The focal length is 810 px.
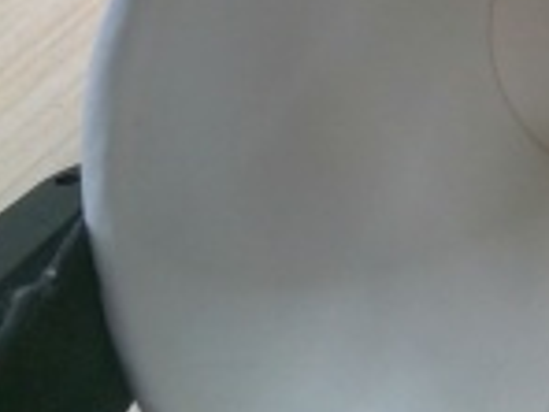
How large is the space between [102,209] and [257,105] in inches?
0.63

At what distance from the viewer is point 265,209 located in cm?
7.9

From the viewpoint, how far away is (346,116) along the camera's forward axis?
82 millimetres

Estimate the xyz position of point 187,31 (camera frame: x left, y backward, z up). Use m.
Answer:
(0.006, -0.064, 0.013)

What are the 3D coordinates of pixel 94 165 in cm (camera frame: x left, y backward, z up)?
(1.3, -6.7, 0.3)

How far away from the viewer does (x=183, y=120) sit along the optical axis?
70 millimetres

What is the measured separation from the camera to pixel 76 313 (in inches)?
2.70

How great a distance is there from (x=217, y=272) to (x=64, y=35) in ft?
0.58

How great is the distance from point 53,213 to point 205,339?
17 millimetres

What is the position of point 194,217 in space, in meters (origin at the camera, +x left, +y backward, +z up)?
(0.007, -0.074, -0.001)

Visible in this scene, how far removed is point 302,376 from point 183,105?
0.03 meters

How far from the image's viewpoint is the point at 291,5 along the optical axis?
69mm

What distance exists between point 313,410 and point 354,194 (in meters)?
0.02

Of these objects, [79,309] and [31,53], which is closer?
[79,309]

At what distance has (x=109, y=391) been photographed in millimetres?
74

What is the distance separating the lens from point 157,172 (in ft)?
0.23

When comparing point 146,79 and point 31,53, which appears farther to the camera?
point 31,53

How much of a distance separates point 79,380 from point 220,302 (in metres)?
0.01

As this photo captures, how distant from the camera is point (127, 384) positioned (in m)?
0.07

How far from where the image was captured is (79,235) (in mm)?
69
